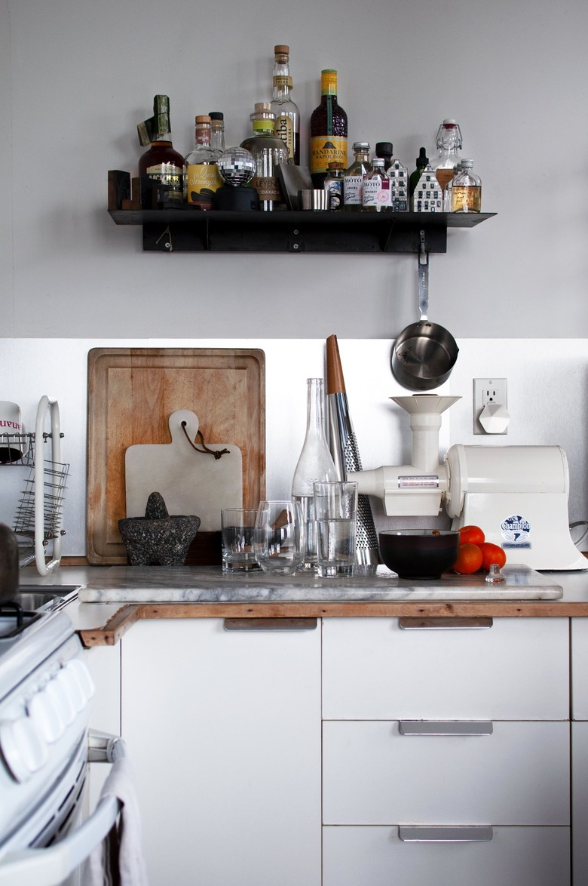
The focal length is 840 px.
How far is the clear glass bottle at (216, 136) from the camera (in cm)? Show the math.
Endpoints: (216, 112), (219, 155)
True size ≈ 10.6 cm
Apparent size = √((219 − 216)² + (155 − 112)²) = 43 px
Distance = focal length × true size ÷ apparent size = 840 × 10.6 ÷ 43 = 207.1 cm
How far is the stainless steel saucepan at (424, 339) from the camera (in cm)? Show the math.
Endpoints: (425, 238), (393, 377)
True size ≈ 35.6 cm
Apparent size = √((425 − 393)² + (377 − 238)²) = 143 px
Distance = focal length × true size ÷ apparent size = 840 × 35.6 ÷ 143 = 209.1 cm
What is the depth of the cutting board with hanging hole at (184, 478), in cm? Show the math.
Endpoints: (184, 409), (184, 515)
True size ≈ 25.8 cm
Apparent size = 515 − 409 = 106 px
Distance = focal length × true size ÷ apparent size = 840 × 25.8 ÷ 106 = 204.5 cm
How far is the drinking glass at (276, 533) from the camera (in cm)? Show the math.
Endpoints: (278, 501), (278, 574)
True size ≈ 15.6 cm
Apparent size = 574 − 501 = 73 px
Distance = focal length × true size ÷ apparent size = 840 × 15.6 ÷ 73 = 179.5 cm
